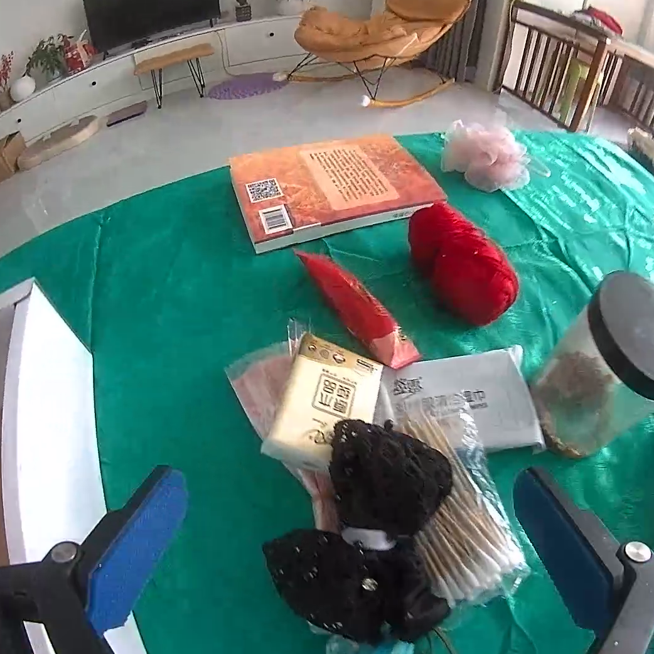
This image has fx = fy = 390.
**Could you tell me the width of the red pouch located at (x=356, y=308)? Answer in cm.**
3.0 centimetres

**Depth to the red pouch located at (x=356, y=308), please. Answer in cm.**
27.6 centimetres

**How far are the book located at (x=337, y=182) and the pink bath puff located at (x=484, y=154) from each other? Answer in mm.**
171 millimetres

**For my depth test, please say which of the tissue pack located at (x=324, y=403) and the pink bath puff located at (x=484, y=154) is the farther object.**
The pink bath puff

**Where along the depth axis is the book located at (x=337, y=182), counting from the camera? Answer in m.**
0.361 metres

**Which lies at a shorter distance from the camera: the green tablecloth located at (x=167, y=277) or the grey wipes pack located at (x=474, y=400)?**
The grey wipes pack

